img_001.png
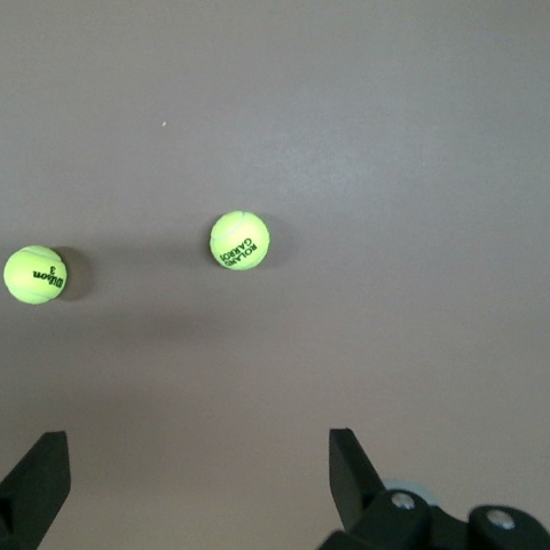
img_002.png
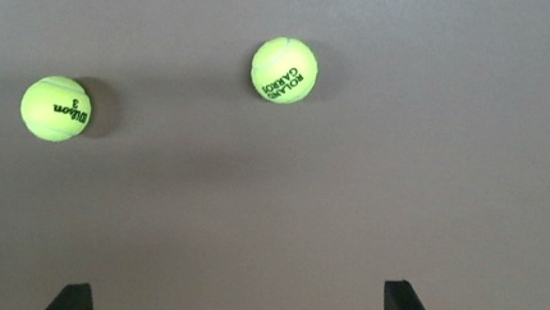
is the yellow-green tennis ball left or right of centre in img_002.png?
Left

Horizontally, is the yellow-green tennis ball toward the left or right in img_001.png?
Left

